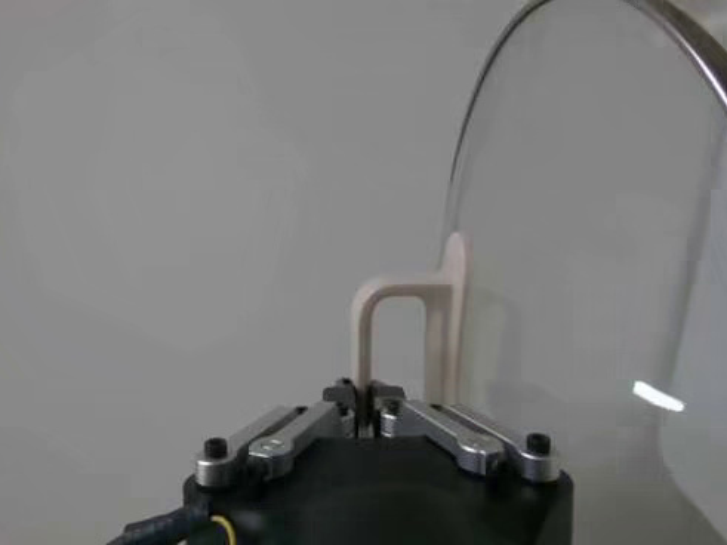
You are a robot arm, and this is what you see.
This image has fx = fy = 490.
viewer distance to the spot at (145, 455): 0.61 m.
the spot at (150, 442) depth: 0.61 m.
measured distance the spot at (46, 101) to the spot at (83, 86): 0.05 m.
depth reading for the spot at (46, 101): 0.50 m.
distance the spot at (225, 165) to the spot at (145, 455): 0.39 m.
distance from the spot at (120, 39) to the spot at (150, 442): 0.48 m.
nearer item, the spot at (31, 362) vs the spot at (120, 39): The spot at (120, 39).
